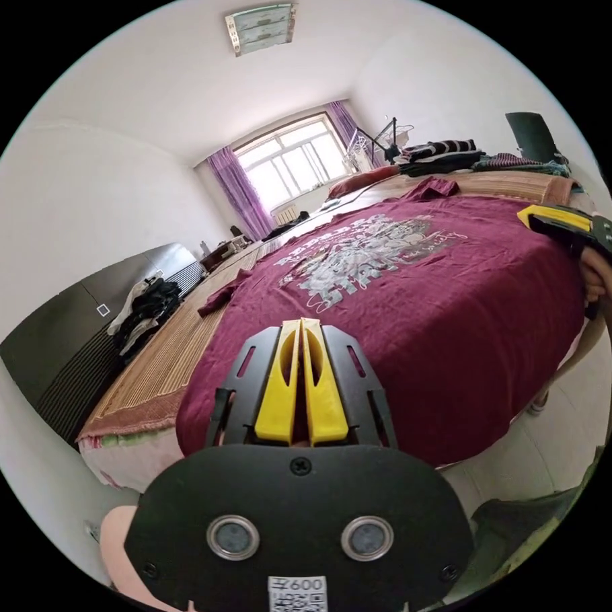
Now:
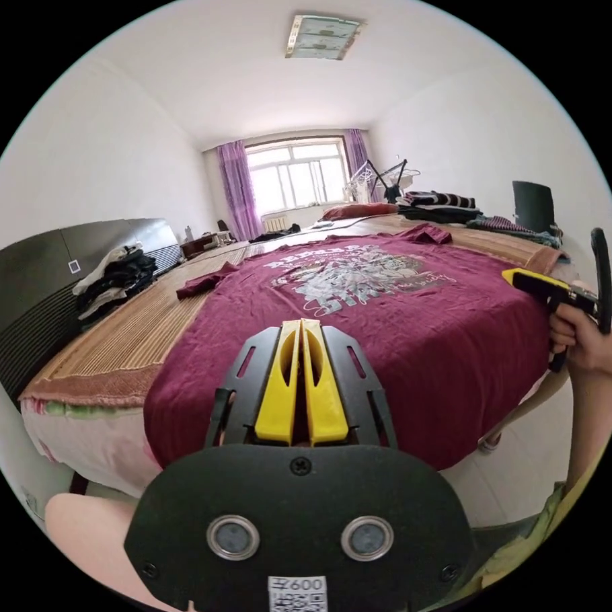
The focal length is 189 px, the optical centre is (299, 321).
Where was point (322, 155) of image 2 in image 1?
[311, 136]
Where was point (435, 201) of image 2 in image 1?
[433, 152]
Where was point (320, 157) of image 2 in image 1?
[310, 138]
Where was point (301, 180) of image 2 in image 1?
[299, 166]
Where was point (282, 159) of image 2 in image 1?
[273, 151]
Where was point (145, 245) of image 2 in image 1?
[166, 272]
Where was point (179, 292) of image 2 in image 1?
[200, 310]
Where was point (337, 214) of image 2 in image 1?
[342, 190]
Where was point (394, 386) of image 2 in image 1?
[393, 382]
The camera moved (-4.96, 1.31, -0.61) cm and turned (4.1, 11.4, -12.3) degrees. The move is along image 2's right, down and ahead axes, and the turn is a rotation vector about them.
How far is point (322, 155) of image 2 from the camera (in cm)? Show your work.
Same point in image 1: (311, 136)
Lens distortion: too large to triangulate
Depth by eye ≈ 355.6 cm
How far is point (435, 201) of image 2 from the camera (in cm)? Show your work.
Same point in image 1: (433, 152)
Lens distortion: too large to triangulate
Depth by eye ≈ 68.5 cm
